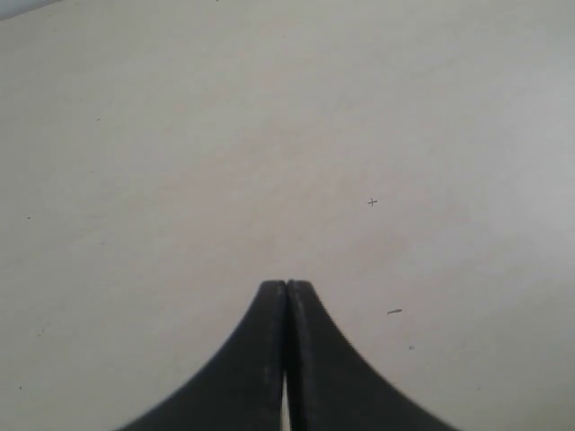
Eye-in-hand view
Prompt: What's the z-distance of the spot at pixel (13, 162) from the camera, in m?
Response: 0.444 m

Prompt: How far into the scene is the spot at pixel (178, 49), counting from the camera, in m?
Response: 0.504 m

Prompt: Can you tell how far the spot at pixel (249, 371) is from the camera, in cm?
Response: 7.4 cm

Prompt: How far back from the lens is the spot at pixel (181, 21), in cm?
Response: 52.0 cm

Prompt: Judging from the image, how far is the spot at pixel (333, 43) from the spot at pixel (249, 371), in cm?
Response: 49.1 cm

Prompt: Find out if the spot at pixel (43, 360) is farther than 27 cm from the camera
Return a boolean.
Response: true

